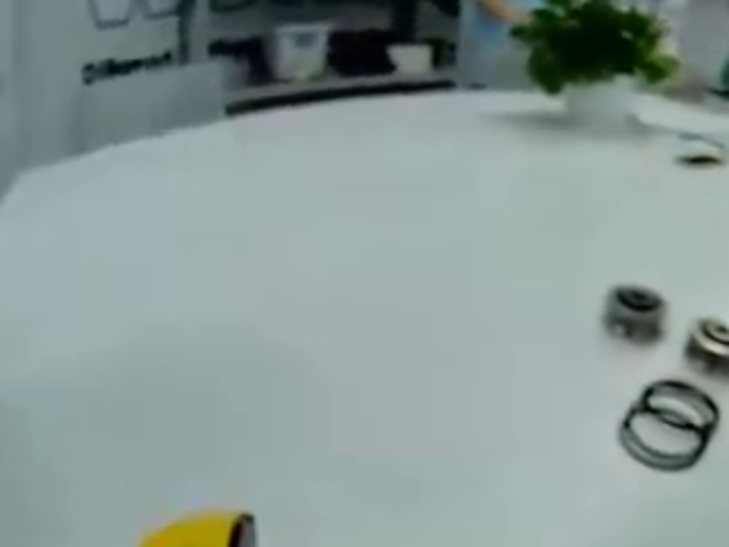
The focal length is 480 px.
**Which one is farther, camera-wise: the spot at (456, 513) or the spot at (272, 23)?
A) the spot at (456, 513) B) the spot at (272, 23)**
B

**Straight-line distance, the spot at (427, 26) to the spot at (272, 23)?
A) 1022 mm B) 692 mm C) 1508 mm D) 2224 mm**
A

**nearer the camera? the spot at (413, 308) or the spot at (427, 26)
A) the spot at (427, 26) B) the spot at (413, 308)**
B

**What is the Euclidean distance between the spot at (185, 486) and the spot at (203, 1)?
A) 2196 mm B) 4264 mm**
A

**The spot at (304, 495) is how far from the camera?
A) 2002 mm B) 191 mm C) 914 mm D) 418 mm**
B

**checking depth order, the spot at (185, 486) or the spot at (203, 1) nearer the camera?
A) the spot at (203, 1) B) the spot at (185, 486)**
B

